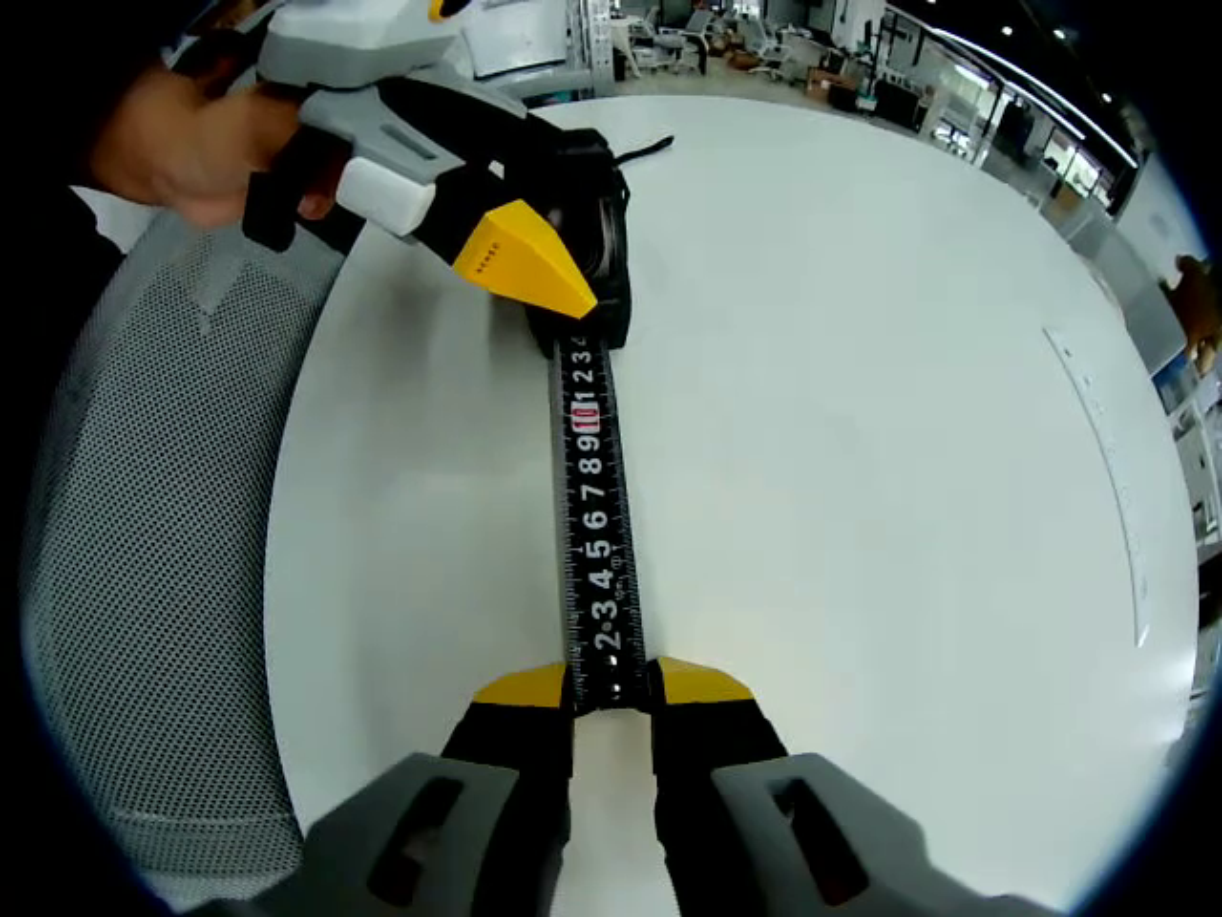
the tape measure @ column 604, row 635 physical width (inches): 0.9
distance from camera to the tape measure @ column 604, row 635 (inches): 4.5
